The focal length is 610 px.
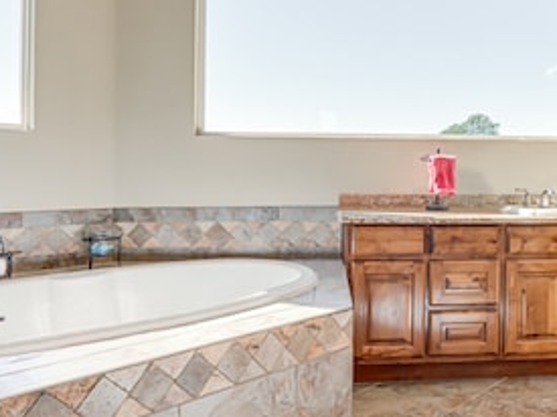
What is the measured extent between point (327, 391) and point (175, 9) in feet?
7.38

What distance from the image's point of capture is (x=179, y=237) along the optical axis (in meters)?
3.53

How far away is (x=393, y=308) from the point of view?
2.99 metres

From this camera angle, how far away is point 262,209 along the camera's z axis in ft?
11.5

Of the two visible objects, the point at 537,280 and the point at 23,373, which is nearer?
the point at 23,373

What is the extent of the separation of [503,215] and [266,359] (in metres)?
1.51

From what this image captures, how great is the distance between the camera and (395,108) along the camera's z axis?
11.5 feet

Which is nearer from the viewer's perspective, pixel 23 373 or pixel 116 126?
pixel 23 373

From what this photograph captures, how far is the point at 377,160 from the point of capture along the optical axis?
345cm

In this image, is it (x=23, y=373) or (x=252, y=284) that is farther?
(x=252, y=284)

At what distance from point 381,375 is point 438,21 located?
79.9 inches

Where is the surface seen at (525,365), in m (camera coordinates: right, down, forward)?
(1.28, 0.81, 3.02)

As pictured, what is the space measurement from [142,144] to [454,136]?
1749mm

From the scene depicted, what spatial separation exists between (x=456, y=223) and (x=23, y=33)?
2.34m

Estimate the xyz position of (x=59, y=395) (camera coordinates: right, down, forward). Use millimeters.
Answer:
(-528, 466, 1712)

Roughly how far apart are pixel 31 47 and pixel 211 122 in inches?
36.9

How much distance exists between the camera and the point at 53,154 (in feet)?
11.1

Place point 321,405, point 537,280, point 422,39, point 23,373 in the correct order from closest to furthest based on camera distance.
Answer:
point 23,373 → point 321,405 → point 537,280 → point 422,39

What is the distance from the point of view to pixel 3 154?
323cm

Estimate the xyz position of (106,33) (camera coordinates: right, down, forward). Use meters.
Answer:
(-0.89, -0.95, 3.47)

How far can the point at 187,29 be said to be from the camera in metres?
3.48

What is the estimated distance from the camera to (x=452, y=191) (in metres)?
3.26

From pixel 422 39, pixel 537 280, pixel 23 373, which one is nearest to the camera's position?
pixel 23 373
